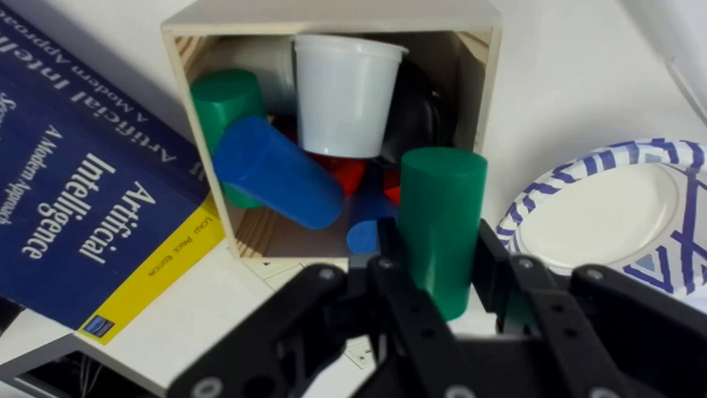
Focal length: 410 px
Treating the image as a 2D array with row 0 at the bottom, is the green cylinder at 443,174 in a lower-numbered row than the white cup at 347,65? yes
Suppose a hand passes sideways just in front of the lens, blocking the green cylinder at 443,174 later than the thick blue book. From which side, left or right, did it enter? left
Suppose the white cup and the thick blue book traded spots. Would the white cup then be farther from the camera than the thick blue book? yes
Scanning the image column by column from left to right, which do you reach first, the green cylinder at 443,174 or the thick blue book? the thick blue book
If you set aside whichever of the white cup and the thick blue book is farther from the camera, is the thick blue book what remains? no
